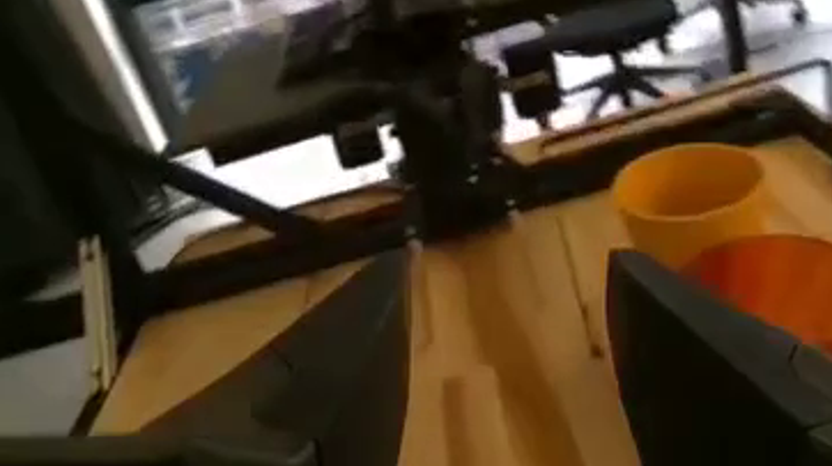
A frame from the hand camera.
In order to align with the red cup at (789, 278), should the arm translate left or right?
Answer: right
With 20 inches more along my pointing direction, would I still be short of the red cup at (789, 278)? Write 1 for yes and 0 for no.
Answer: 0
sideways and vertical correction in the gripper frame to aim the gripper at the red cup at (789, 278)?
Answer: right: 6.3 inches; down: 5.3 inches
